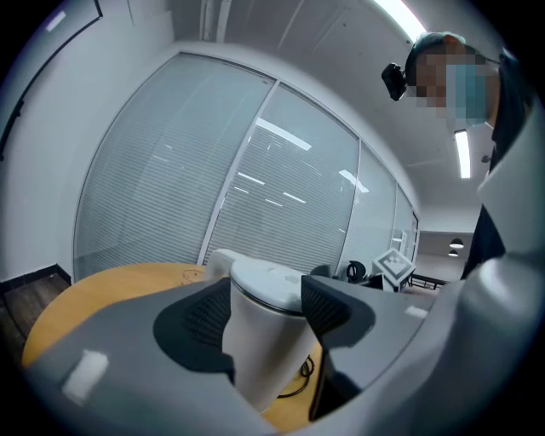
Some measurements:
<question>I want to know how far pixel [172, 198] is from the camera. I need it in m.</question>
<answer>Looks like 0.663 metres.</answer>
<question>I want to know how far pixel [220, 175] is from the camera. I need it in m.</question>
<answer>Looks like 0.763 metres.</answer>
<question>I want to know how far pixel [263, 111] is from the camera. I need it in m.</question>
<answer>Looks like 0.853 metres.</answer>
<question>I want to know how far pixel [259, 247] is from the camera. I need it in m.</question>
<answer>Looks like 0.846 metres.</answer>
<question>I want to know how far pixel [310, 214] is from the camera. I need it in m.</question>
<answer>Looks like 0.978 metres.</answer>
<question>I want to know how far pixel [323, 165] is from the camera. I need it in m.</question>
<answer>Looks like 1.028 metres.</answer>
